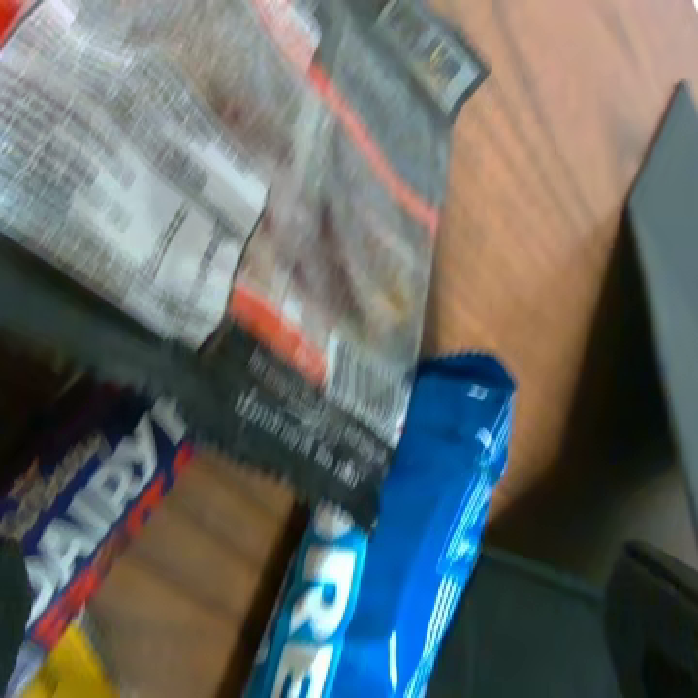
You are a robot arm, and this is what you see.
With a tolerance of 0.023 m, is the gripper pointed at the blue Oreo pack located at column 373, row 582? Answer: No
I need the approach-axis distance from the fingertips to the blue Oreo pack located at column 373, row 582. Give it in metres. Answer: 0.041
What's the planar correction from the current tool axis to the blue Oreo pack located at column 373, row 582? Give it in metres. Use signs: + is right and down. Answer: 0.016, 0.045
